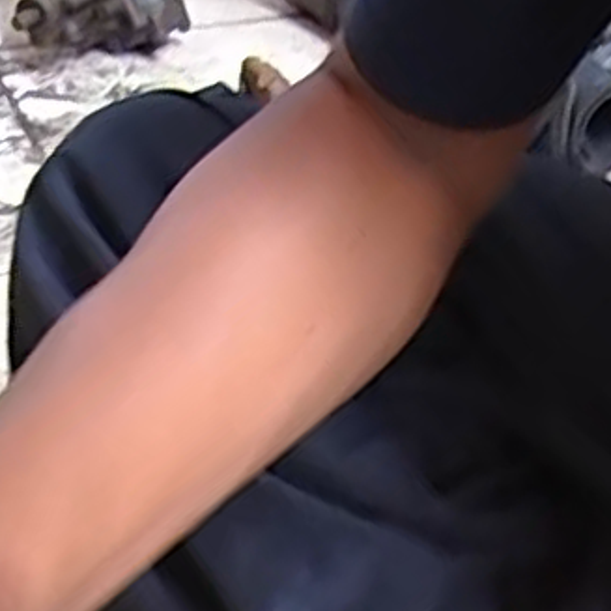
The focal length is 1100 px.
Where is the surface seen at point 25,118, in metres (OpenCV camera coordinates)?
(-0.281, -0.187, 1.095)

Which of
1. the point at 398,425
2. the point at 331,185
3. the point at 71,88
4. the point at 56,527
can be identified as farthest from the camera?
the point at 71,88

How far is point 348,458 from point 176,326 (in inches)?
4.00

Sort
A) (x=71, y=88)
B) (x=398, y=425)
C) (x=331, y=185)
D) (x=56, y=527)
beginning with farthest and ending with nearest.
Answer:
(x=71, y=88) → (x=398, y=425) → (x=331, y=185) → (x=56, y=527)

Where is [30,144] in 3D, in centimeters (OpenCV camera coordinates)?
(-26.0, -15.2, 103.7)

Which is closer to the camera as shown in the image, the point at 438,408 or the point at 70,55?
the point at 438,408

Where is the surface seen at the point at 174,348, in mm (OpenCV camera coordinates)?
(-36, 12, 306)

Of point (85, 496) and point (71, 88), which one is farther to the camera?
point (71, 88)

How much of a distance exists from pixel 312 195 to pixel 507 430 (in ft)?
0.423

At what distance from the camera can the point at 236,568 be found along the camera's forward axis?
1.201 ft

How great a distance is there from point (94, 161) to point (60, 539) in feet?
0.797

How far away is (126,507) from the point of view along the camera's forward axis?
0.277 m

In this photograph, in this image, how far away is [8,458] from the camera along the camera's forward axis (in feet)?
0.870

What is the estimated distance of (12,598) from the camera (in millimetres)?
245

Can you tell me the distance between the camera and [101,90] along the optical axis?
1.145 meters

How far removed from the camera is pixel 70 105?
111.8 centimetres

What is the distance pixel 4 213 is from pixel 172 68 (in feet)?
1.203

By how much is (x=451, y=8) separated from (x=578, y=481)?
18.6 cm

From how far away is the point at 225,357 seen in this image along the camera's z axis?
313 mm

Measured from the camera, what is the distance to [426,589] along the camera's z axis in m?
0.370

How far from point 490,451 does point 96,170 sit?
0.202 meters

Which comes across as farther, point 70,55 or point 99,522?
point 70,55

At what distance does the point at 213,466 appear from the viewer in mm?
306
